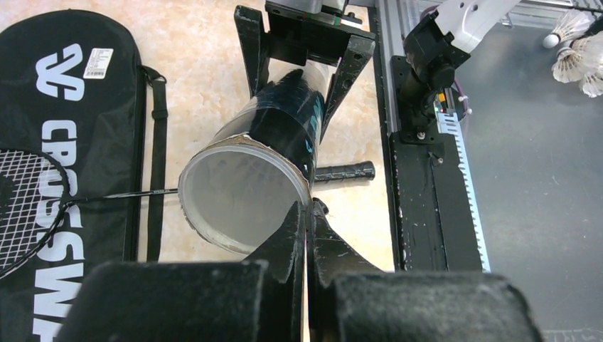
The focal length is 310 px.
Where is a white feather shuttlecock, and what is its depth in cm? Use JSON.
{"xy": [574, 21], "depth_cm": 66.0}
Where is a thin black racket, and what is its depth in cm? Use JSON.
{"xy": [34, 182], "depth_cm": 40.5}
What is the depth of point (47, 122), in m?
0.451
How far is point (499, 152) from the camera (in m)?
0.538
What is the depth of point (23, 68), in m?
0.481
